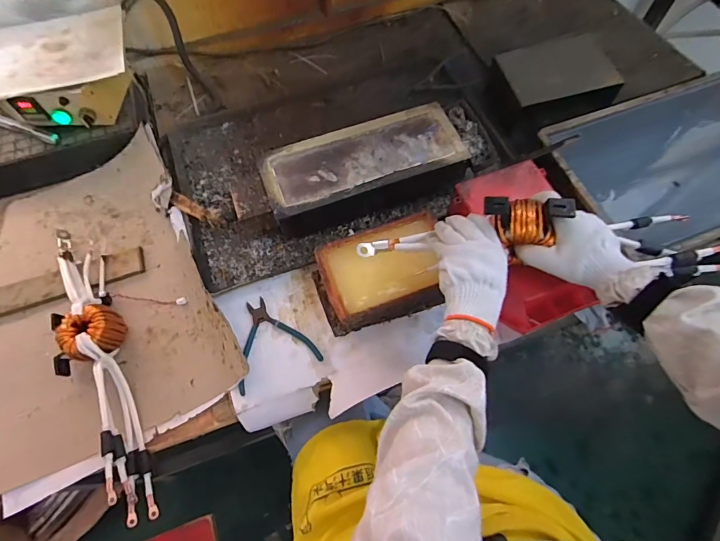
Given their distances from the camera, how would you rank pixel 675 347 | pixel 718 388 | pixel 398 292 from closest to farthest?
pixel 718 388, pixel 675 347, pixel 398 292

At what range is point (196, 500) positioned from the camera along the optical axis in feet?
4.144

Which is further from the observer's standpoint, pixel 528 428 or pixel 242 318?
pixel 528 428

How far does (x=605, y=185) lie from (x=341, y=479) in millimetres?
1489

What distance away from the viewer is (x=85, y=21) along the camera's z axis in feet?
2.519

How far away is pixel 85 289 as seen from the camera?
2.153 feet

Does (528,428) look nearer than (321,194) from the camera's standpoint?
No

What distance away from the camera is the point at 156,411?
24.22 inches

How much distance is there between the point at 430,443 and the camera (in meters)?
0.337

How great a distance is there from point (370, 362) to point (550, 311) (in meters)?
0.268

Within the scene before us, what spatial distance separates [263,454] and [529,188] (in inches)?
45.62

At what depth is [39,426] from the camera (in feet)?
2.046

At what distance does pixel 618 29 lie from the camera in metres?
0.968

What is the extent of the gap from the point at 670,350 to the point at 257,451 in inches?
48.46

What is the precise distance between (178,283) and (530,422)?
1.257 m

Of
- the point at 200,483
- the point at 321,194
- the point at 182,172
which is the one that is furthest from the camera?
the point at 200,483

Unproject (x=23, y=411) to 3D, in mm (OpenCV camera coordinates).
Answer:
(-526, 220, 626)

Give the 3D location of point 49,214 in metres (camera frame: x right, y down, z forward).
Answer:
(-0.604, -0.108, 0.778)

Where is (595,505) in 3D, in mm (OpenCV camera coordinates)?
(753, 750, 1264)

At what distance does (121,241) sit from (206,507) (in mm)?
950

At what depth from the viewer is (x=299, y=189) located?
65.1cm

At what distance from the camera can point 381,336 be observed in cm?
62.6

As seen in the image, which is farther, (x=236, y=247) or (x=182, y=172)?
(x=182, y=172)
